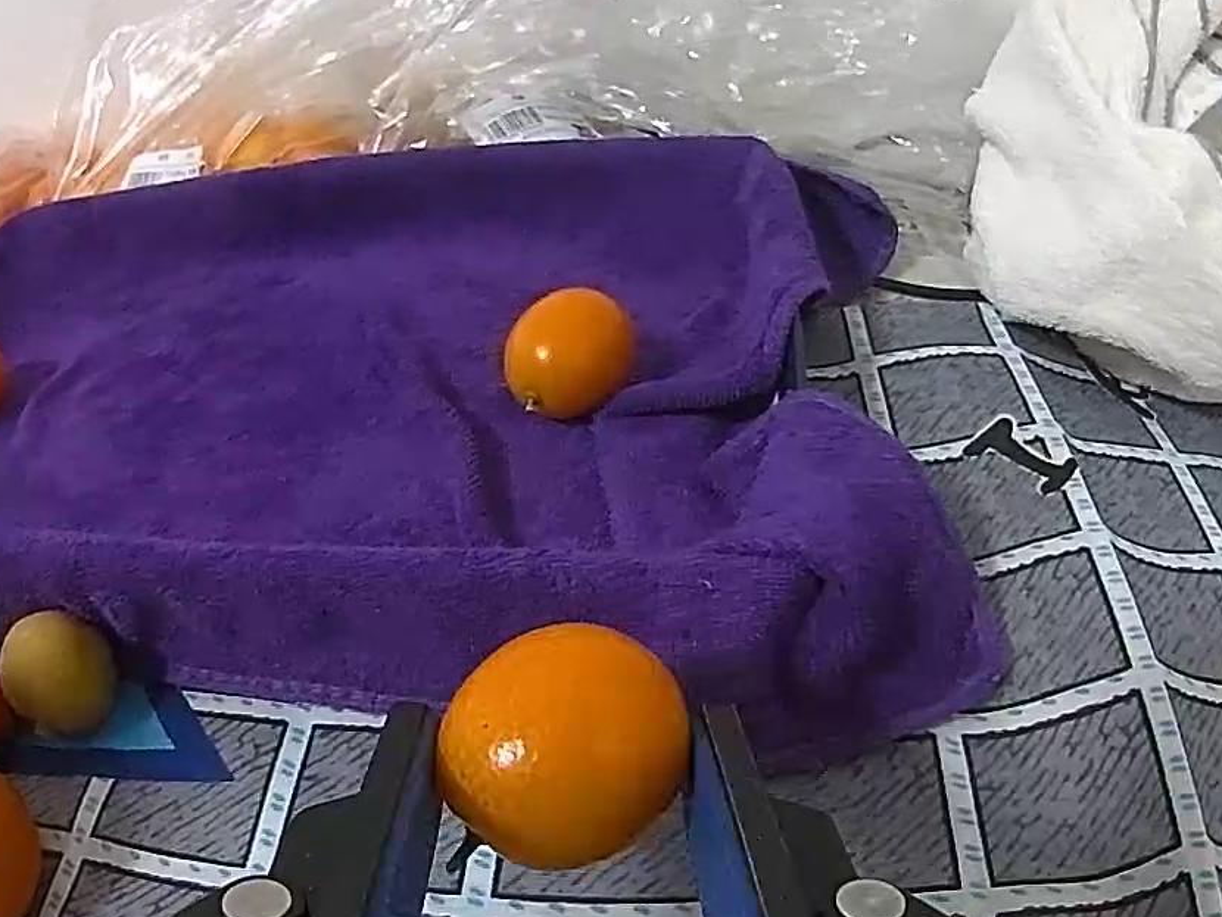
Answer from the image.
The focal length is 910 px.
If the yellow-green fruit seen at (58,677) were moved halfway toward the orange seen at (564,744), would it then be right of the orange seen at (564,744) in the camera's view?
no
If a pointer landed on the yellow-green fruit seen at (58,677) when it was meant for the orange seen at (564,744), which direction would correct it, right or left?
right
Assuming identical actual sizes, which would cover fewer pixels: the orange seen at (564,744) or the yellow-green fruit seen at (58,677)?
the yellow-green fruit
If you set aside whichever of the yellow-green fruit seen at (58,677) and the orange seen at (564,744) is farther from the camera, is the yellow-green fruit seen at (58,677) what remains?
no
